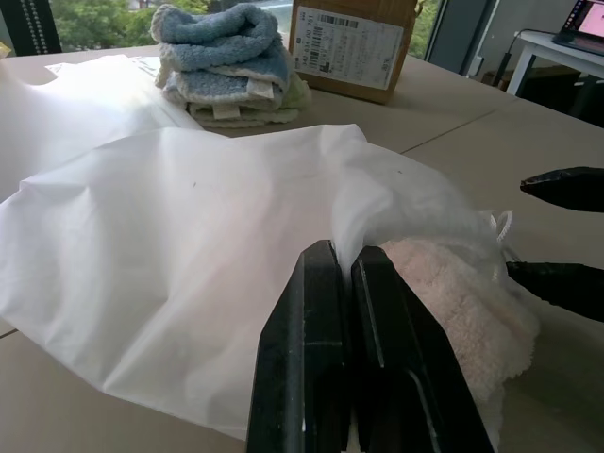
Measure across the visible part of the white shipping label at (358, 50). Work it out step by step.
Actual size ≈ 12.2 cm
Edge pixels: (295, 37), (396, 59)
Size in pixels = √((396 − 295)² + (59 − 37)²) = 103 px
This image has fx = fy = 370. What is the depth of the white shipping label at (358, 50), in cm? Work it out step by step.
Distance from the camera = focal length × actual size ÷ size in pixels = 370 × 12.2 ÷ 103 = 43.8 cm
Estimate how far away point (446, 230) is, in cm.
13.3
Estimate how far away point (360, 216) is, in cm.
9.4
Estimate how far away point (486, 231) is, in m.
0.149
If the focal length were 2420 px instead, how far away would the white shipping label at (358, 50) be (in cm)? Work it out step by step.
Distance from the camera = focal length × actual size ÷ size in pixels = 2420 × 12.2 ÷ 103 = 286.6 cm
